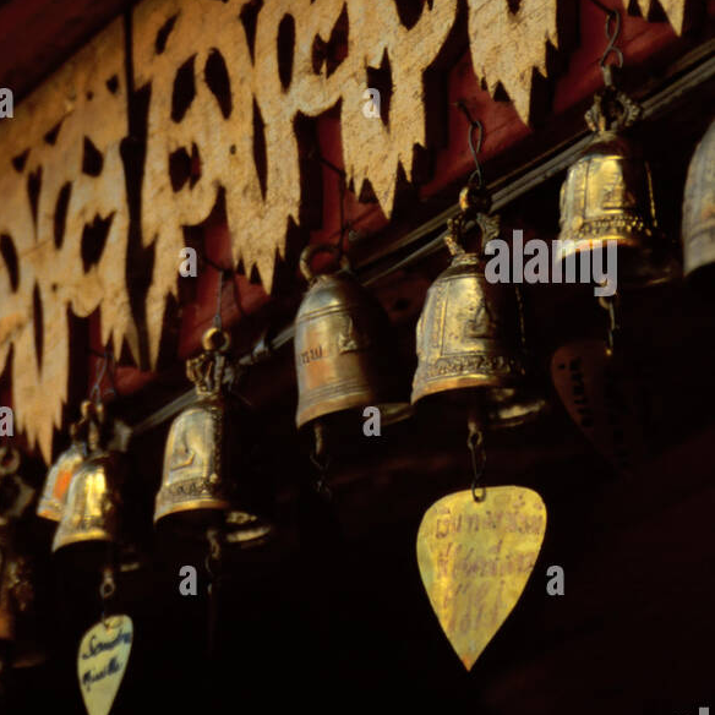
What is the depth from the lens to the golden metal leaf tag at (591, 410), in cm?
373.6
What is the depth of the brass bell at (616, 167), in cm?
335.4
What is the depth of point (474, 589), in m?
3.572
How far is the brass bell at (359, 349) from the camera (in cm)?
381.8
